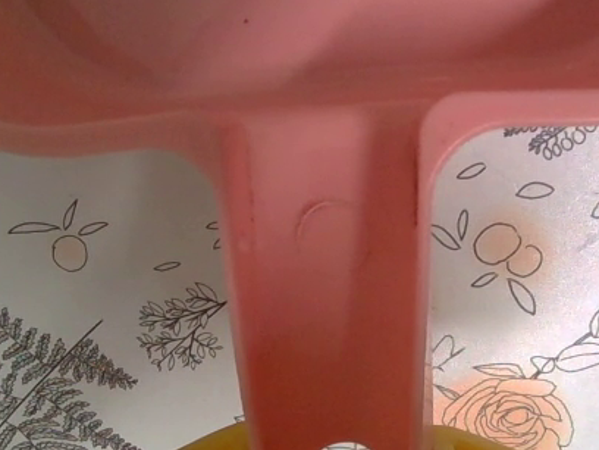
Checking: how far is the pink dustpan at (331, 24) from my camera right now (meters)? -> 0.098 m or so.
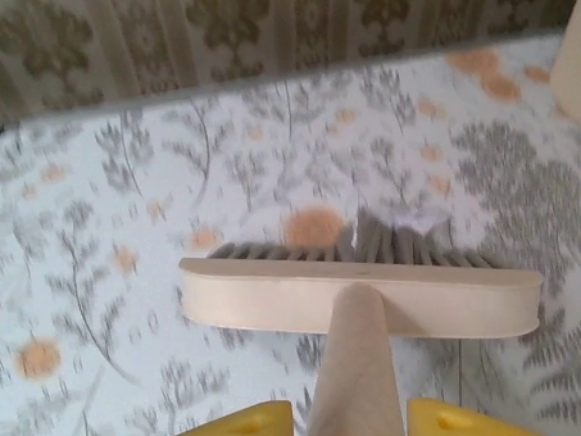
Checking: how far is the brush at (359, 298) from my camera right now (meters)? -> 0.180 m or so.
